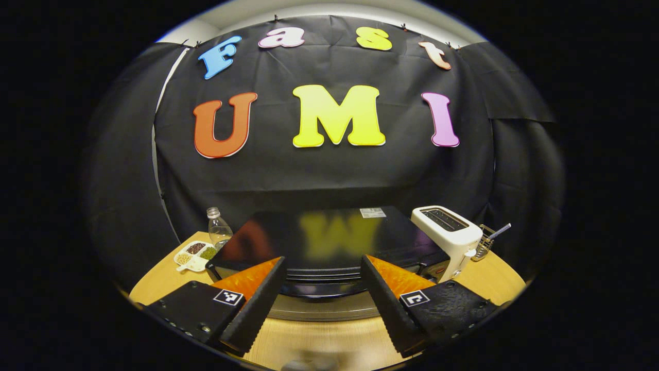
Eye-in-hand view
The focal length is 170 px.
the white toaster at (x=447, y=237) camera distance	23.5 centimeters
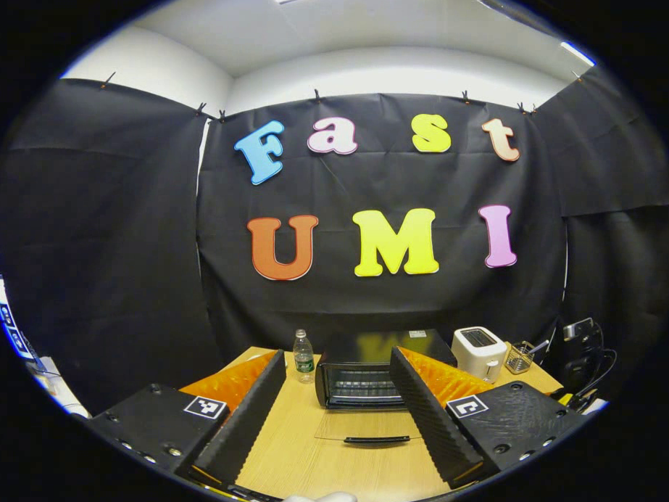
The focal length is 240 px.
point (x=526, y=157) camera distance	69.0 centimeters
